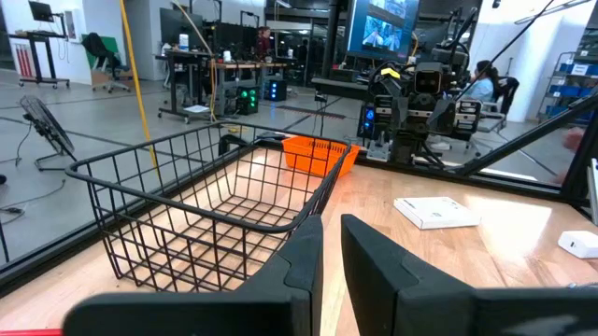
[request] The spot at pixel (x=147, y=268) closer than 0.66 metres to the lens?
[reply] Yes
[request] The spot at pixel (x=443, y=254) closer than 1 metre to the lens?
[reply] Yes
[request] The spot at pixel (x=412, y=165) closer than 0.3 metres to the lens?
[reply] No
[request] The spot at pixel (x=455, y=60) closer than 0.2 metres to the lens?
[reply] No
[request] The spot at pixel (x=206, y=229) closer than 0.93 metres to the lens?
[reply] Yes
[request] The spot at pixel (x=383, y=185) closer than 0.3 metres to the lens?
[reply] No
